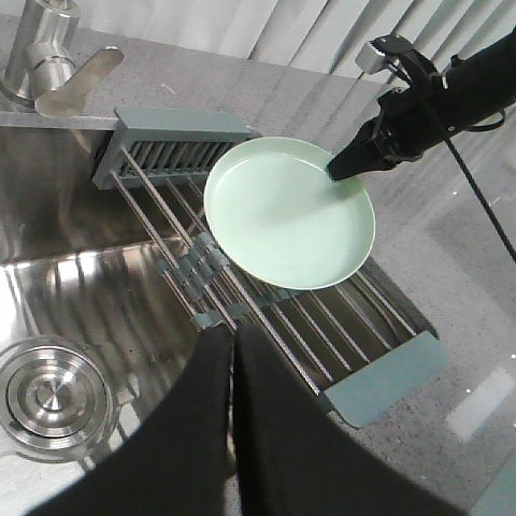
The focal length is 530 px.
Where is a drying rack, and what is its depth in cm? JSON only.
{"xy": [331, 332], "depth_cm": 56.6}
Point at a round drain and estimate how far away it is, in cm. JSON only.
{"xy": [52, 395], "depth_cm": 52.0}
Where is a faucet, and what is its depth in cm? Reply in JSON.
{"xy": [42, 80], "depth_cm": 43.3}
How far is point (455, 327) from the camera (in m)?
0.579
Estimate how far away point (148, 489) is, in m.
0.061
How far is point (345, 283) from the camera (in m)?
0.587
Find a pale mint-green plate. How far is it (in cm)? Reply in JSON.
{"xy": [298, 228], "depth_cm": 54.2}
